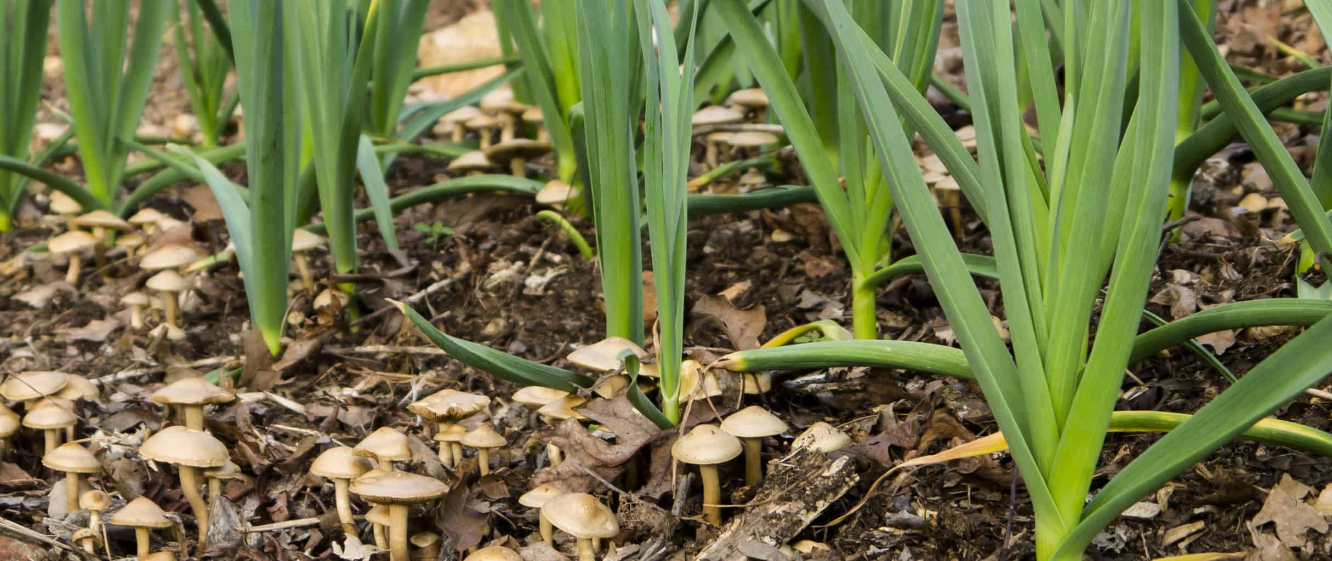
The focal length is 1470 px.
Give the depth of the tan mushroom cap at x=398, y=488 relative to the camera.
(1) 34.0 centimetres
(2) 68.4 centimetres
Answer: 2
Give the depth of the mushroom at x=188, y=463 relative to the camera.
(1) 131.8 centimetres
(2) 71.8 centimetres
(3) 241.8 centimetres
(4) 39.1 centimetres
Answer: 2
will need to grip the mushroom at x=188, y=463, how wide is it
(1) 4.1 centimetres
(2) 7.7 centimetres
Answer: 1
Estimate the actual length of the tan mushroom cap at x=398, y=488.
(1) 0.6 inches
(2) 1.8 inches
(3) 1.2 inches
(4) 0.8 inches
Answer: 2
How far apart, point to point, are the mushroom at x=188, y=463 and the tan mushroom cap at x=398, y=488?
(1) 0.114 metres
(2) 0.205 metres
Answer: 1
